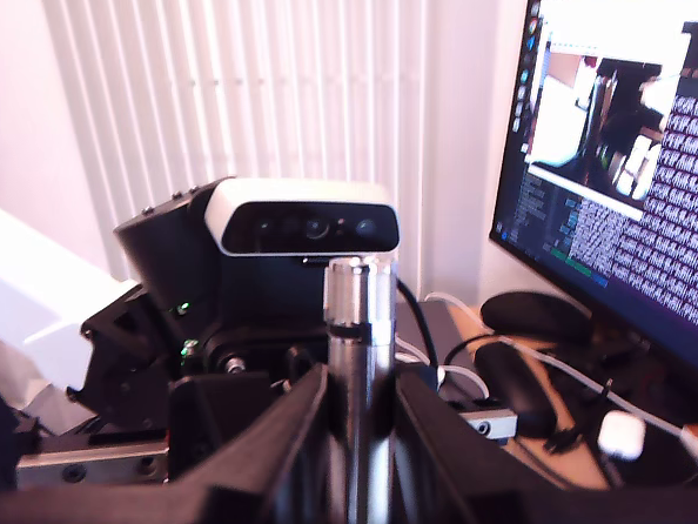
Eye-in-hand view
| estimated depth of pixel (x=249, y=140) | 87.4 cm |
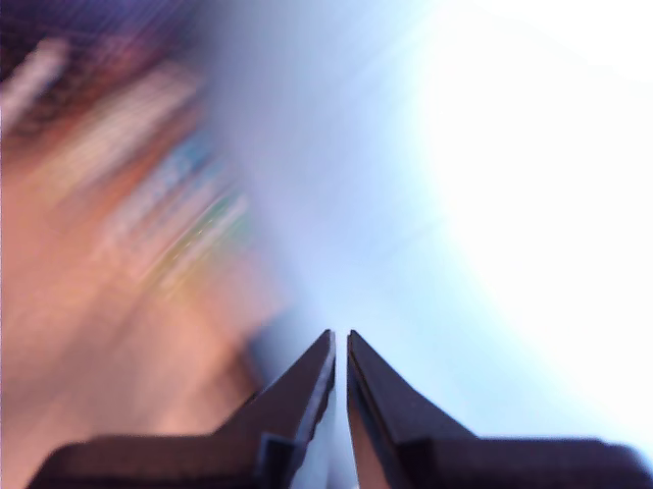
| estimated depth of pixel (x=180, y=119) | 74.1 cm |
